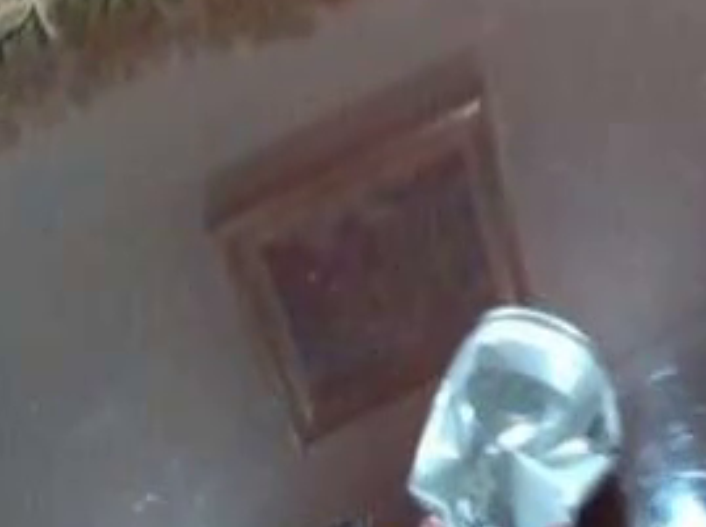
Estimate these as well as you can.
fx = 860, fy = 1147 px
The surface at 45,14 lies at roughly 1.168 metres from the camera.
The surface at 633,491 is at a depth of 0.286 metres.
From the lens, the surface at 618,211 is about 0.391 metres away.
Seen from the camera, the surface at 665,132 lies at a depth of 0.416 metres.
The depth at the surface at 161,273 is 0.501 metres.
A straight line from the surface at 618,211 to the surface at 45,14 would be 0.949 metres long.
